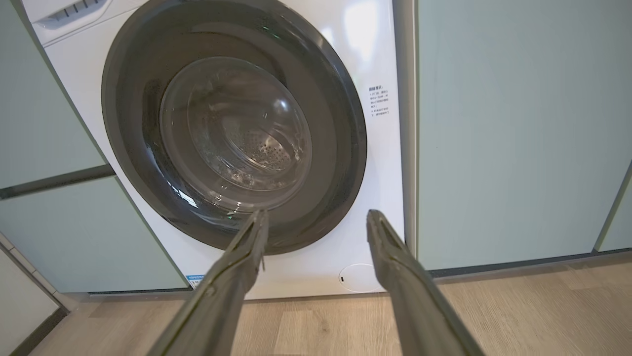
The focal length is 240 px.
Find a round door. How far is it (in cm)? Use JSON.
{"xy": [232, 123], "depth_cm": 46.5}
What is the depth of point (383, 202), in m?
0.49
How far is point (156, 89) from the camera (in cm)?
42.0
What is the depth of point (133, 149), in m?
0.46
